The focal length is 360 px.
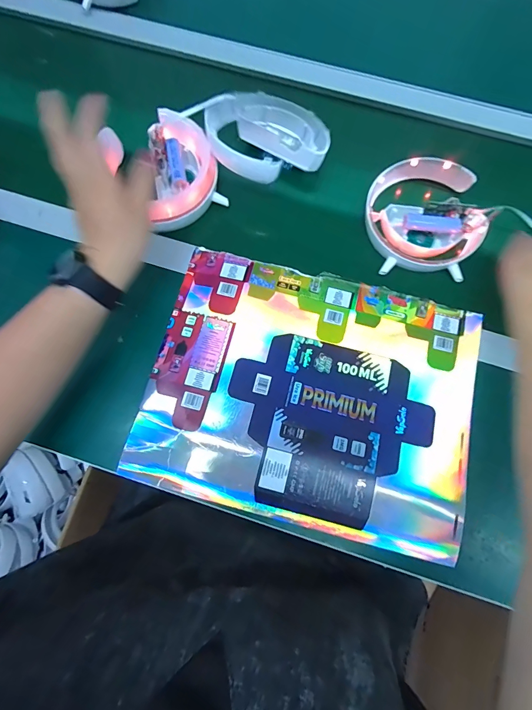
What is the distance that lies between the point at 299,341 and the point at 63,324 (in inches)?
9.82

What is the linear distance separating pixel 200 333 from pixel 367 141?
72.2 centimetres

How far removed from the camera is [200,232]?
536 millimetres

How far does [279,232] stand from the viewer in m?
0.618

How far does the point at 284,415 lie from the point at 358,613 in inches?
7.47

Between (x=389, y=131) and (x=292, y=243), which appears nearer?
(x=292, y=243)

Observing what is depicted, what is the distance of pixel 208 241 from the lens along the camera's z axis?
0.557 meters

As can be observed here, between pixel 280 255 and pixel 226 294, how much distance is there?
0.773ft

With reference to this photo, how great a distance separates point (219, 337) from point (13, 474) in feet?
2.291

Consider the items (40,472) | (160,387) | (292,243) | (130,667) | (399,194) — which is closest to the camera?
(130,667)

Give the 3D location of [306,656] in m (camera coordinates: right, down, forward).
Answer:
(0.024, 0.179, 0.213)

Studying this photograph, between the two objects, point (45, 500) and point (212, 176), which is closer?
point (212, 176)

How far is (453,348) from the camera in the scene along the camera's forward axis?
431mm

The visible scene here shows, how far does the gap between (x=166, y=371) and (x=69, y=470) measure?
0.590 m

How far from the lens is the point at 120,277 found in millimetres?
351

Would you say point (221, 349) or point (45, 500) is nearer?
point (221, 349)

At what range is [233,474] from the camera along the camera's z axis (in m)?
0.388

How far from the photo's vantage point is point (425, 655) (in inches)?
27.60

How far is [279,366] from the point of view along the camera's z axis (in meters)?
0.422

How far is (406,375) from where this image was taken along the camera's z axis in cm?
42.2

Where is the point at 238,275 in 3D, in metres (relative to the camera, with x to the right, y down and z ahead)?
(-0.035, -0.100, 0.448)

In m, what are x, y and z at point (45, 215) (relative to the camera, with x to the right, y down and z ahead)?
(-0.324, -0.204, 0.525)

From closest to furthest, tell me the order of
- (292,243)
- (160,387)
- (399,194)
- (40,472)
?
(160,387) → (399,194) → (292,243) → (40,472)
